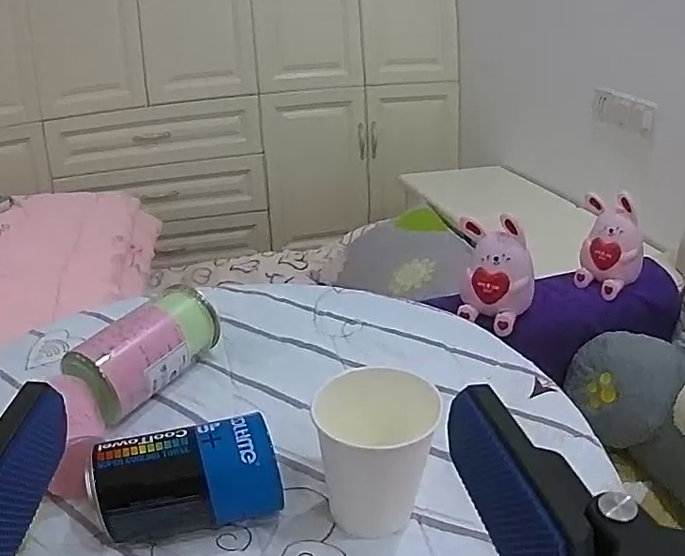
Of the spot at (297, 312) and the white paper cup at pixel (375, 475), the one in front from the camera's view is the white paper cup at pixel (375, 475).
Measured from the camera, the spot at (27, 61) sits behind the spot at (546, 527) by 1608 mm.
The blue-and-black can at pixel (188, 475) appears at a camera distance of 302 mm.
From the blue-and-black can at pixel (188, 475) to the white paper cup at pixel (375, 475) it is 103 mm.
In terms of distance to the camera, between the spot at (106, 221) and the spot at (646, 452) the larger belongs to the spot at (106, 221).
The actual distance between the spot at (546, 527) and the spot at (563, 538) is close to 4 mm.
